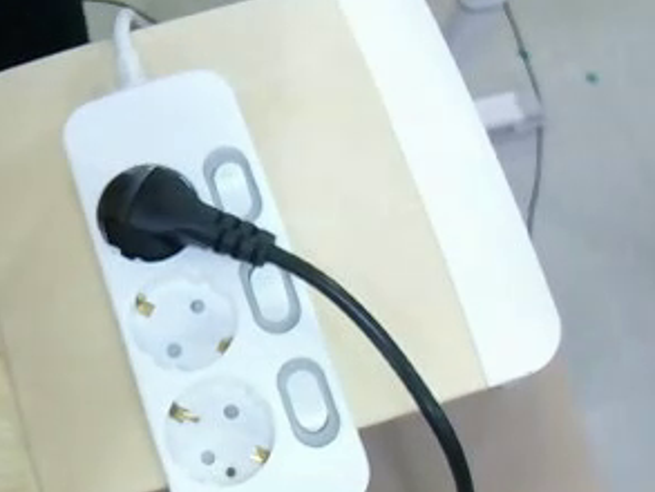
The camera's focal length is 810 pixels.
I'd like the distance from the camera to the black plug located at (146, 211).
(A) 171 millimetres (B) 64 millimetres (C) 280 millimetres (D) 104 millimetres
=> (C)
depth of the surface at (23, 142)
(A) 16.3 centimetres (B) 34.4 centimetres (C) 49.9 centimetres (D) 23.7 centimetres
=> (B)
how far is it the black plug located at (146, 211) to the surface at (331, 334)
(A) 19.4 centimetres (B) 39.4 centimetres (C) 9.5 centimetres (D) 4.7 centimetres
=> (C)
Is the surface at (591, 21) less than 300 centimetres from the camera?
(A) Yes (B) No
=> (A)
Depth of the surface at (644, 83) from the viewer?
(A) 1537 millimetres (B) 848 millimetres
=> (A)
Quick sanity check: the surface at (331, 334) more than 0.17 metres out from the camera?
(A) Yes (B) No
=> (A)
